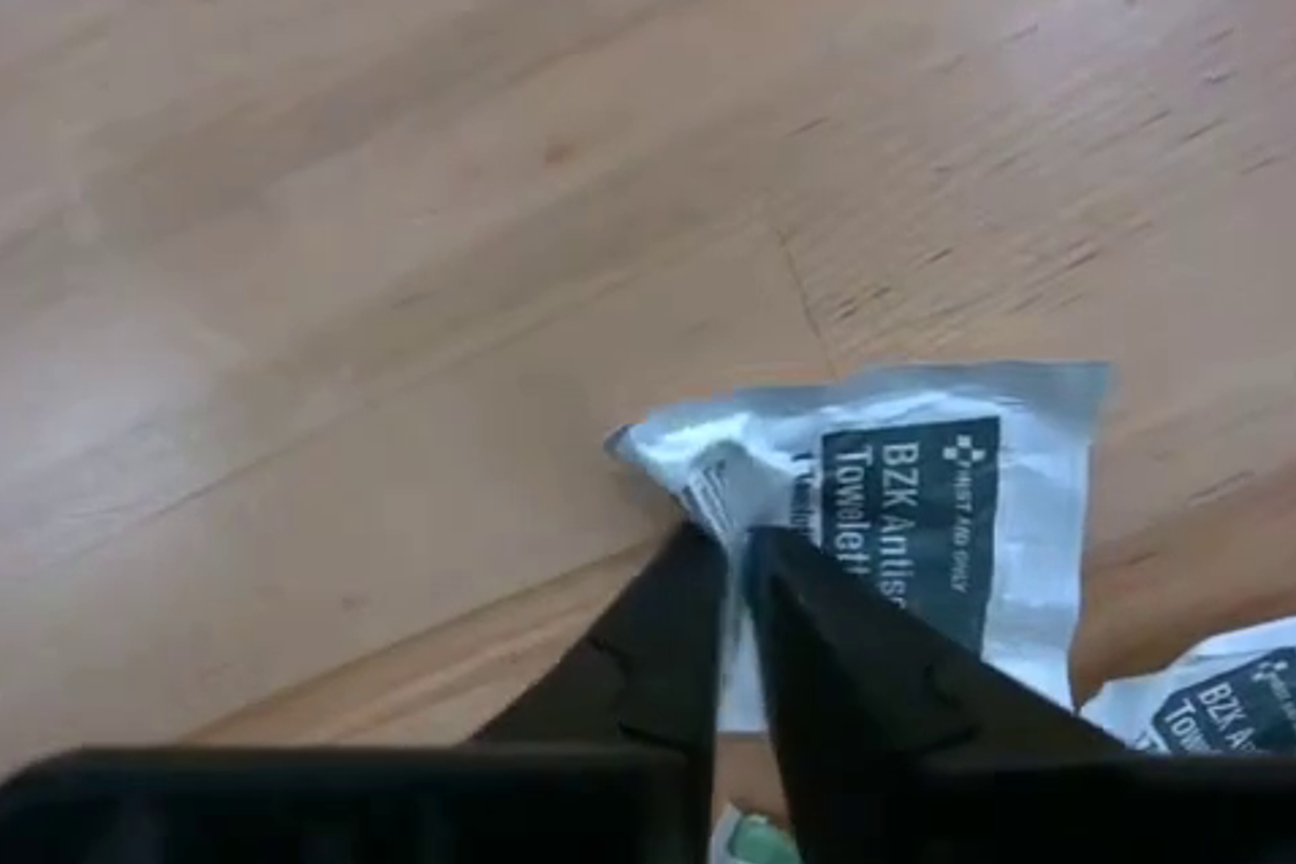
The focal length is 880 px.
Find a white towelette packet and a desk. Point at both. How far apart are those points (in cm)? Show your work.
White towelette packet: at (946, 536), depth ≈ 9.7 cm
Desk: at (267, 278), depth ≈ 8.8 cm
Offset in the image plane ≈ 7.6 cm
Depth offset = 9.7 − 8.8 = 0.9 cm
Total distance = √(offset in the image plane² + depth offset²) = √(7.6² + 0.9²) = 7.7 cm
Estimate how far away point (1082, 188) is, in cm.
8.2
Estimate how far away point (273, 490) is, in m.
0.098
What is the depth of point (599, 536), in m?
0.100
